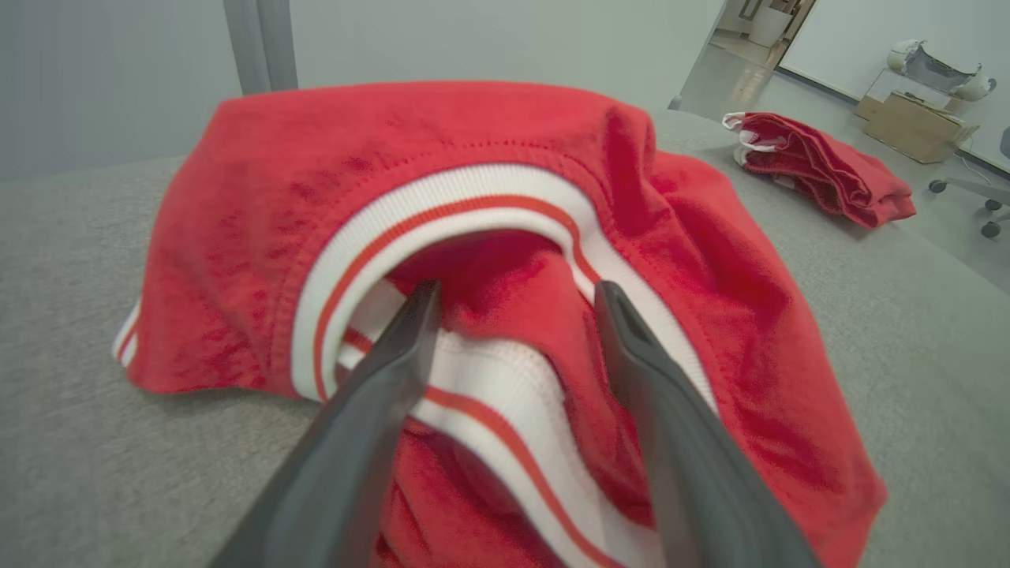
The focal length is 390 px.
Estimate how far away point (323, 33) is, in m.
0.479
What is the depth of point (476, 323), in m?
0.092
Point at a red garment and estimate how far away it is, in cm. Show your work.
Position in the image: (787, 151)
Endpoints: (723, 122), (913, 214)
Size in pixels = sqrt((913 - 723)^2 + (214 - 122)^2) = 211 px
Actual size: about 18.8 cm
Distance = focal length * actual size / size in pixels = 390 * 18.8 / 211 = 34.7 cm
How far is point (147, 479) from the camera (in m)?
0.095
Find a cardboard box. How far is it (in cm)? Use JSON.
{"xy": [913, 127], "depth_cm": 209.0}
